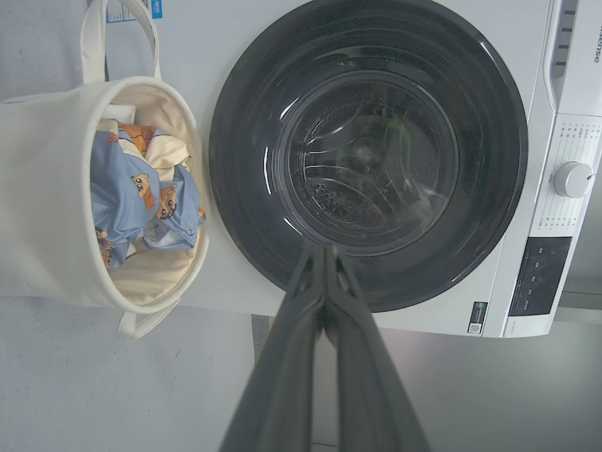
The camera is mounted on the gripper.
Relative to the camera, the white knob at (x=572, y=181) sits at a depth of 45.4 centimeters.
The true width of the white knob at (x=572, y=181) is 5.3 centimeters.
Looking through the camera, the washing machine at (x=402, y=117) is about 49.2 centimeters away.
